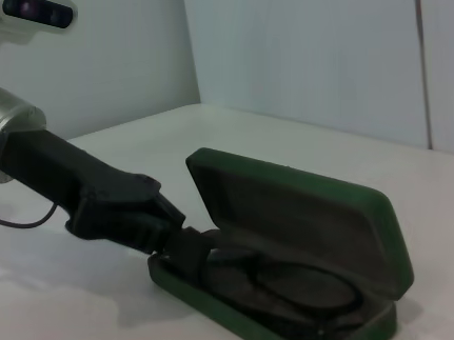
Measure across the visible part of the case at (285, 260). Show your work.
Physical size: about 13.2 cm
Edge pixels: (181, 234), (404, 291)
Size in the image = sqrt((404 - 181)^2 + (291 - 234)^2) = 230 px
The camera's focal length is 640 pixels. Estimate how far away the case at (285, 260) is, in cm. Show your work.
Depth = focal length * physical size / size in the image = 640 * 13.2 / 230 = 36.7 cm
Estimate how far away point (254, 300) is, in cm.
37.5
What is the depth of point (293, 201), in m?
0.366
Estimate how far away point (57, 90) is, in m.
0.870
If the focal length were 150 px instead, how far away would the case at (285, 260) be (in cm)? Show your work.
Depth = focal length * physical size / size in the image = 150 * 13.2 / 230 = 8.6 cm
